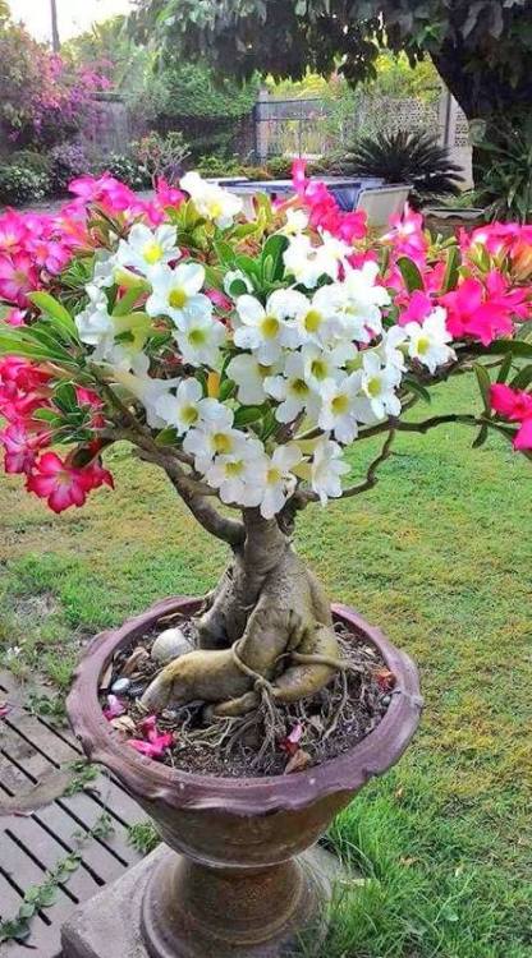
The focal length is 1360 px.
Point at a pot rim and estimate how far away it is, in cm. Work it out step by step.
Location: (241, 788)
Edge pixels: (72, 727), (409, 740)
Size in the image = sqrt((409 - 72)**2 + (740 - 727)**2) = 337 px
True size ~ 34.3 cm
Depth = focal length * true size / size in the image = 1360 * 34.3 / 337 = 138.4 cm
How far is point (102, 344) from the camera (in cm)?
114.8
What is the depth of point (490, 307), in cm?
121.4
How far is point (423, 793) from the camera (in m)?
1.831
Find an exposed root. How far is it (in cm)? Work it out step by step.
Location: (255, 634)
Edge pixels: (160, 710), (303, 565)
Size in the image = sqrt((303 - 160)**2 + (710 - 565)**2) = 204 px
True size ~ 21.7 cm
Depth = focal length * true size / size in the image = 1360 * 21.7 / 204 = 144.7 cm
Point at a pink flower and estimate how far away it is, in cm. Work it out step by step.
Location: (65, 482)
Edge pixels: (27, 482), (111, 482)
Size in the image = 111 - 27 = 84 px
True size ~ 8.0 cm
Depth = focal length * true size / size in the image = 1360 * 8.0 / 84 = 129.5 cm
